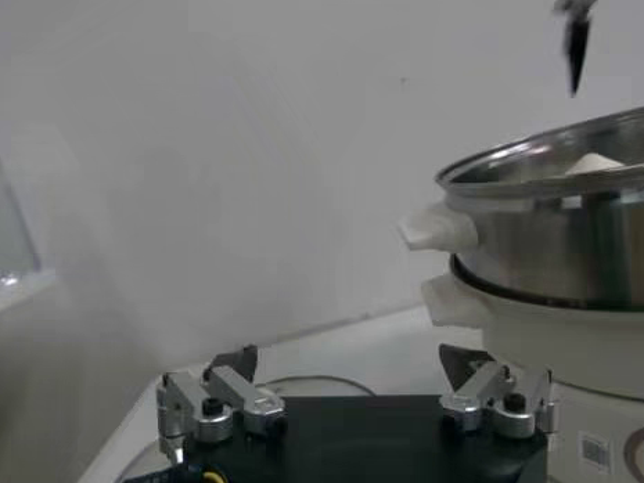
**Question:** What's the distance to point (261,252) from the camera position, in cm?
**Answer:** About 67.8 cm.

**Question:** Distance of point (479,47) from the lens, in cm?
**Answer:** About 62.3 cm.

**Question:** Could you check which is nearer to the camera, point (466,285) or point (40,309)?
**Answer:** Point (466,285).

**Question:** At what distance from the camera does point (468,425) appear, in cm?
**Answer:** About 14.8 cm.

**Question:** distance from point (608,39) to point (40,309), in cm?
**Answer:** About 91.6 cm.

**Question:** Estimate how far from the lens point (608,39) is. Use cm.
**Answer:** About 61.9 cm.

